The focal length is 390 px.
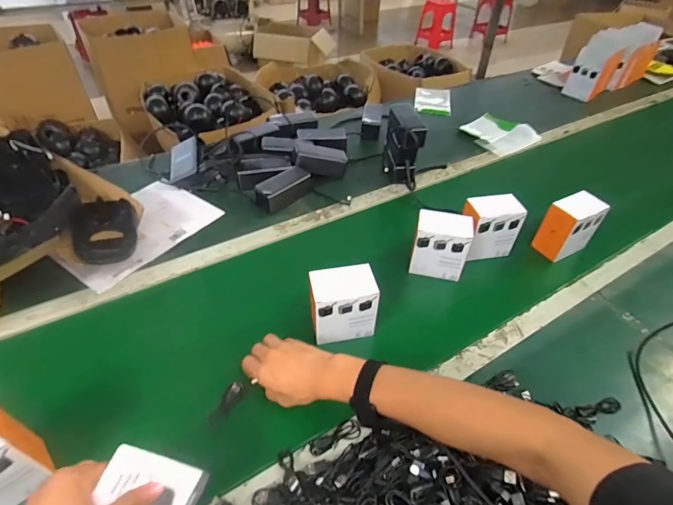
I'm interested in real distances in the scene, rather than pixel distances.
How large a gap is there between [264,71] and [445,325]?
1.750m

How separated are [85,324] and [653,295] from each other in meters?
1.046

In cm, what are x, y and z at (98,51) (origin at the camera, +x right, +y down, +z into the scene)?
(-120.6, -101.5, 203.7)

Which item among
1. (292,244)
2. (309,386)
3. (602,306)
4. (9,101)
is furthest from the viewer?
(9,101)

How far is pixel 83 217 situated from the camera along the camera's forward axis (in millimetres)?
696

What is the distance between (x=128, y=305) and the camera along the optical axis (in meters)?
0.746

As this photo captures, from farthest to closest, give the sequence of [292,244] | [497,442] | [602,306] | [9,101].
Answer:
[9,101] > [292,244] > [602,306] > [497,442]

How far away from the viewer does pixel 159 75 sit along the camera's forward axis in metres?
2.201

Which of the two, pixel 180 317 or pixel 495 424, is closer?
pixel 495 424

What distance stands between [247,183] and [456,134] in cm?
62.4

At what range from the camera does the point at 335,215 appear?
865 mm

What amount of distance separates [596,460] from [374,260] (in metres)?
0.589

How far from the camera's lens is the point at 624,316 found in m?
0.675

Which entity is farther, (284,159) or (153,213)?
(284,159)

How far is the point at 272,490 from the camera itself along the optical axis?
0.441 m

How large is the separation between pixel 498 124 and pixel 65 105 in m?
1.981

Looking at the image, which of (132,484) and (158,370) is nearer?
(132,484)

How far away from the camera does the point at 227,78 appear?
2.041 metres

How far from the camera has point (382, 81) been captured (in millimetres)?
2140

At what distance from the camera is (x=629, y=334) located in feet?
2.086

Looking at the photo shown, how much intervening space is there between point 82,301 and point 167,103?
4.689 ft

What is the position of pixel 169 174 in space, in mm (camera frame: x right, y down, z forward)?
(-389, -179, 917)

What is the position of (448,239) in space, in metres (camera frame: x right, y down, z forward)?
(0.198, -0.022, 0.680)
